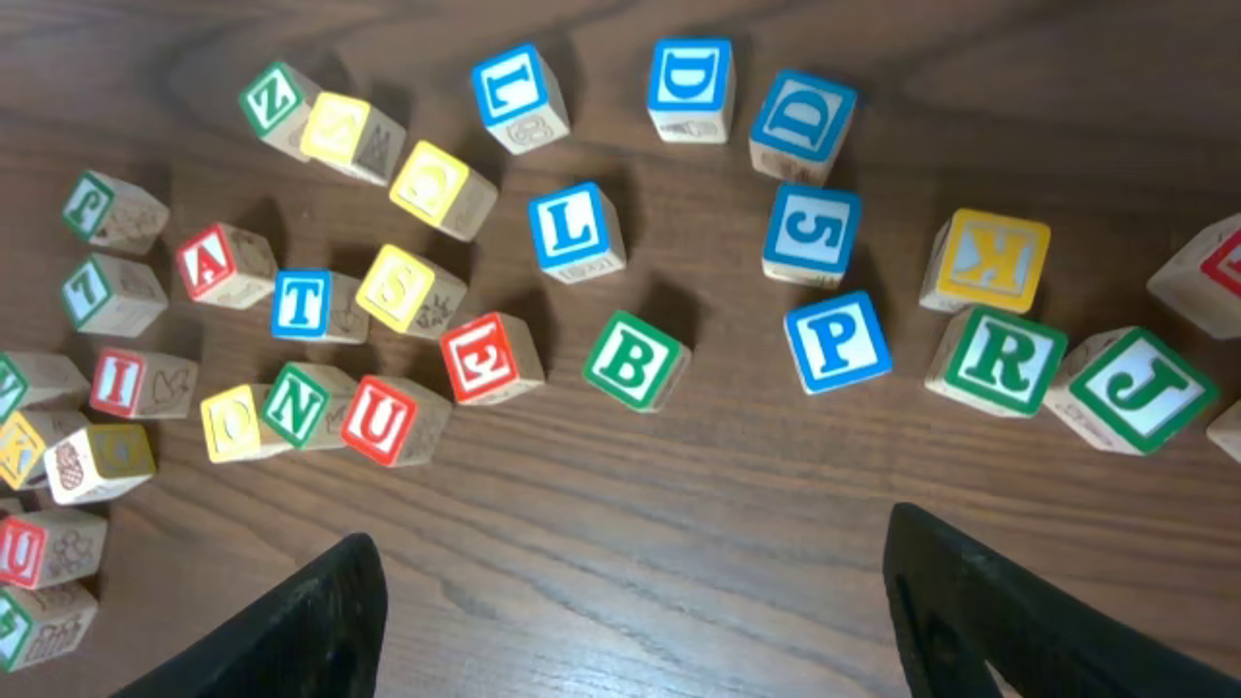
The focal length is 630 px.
[request] If a vertical line is drawn on the image halfway between the yellow cube at (412, 293) and the yellow-faced cube at (984, 270), is the yellow-faced cube at (984, 270) to its right or left?
[reply] right
[request] To put a marker next to the yellow cube at (412, 293) on the side farthest from the yellow-faced cube at (984, 270), should it go on the right or left of the yellow cube at (412, 293) in the photo?
[reply] left
